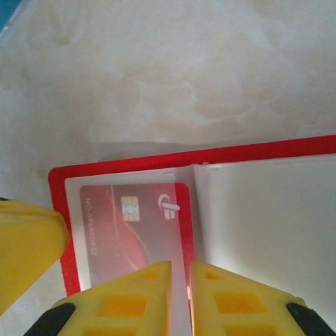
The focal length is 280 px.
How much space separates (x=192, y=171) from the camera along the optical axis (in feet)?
0.36

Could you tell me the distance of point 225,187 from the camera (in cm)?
10.4

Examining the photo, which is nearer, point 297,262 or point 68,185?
point 297,262

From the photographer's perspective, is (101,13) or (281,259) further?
(101,13)

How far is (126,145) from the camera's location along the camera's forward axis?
133 millimetres

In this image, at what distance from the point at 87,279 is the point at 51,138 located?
80 mm

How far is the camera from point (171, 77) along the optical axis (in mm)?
116

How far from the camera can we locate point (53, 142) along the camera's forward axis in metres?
0.16

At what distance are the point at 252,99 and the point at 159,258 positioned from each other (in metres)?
0.07

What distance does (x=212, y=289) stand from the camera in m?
0.07

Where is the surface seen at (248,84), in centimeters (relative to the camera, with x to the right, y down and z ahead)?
(2.9, -3.1, 10.0)

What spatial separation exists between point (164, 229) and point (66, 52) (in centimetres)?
10.5

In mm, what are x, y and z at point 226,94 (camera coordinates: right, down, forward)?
(23, -28, 105)

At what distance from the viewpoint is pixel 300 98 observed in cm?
9.2

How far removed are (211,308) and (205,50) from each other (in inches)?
3.55

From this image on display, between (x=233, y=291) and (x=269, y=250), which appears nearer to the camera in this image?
(x=233, y=291)

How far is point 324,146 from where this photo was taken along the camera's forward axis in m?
0.09
